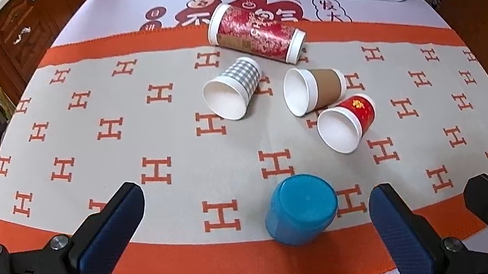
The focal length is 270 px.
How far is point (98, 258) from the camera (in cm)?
7.1
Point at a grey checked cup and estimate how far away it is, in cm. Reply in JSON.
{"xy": [233, 93], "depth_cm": 40.2}
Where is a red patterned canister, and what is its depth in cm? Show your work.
Location: (257, 33)
Edge pixels: (210, 20), (302, 49)
Span in the image = √((302 − 210)² + (49 − 20)²) = 96 px
True span ≈ 17.8 cm
Distance from the camera = focal length × true span ÷ span in the image = 270 × 17.8 ÷ 96 = 50.1 cm
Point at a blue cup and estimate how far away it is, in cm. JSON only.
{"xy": [300, 215], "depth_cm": 24.1}
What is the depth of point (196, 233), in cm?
31.7
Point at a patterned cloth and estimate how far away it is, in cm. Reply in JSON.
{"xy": [167, 163], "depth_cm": 37.9}
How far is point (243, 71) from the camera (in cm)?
41.3
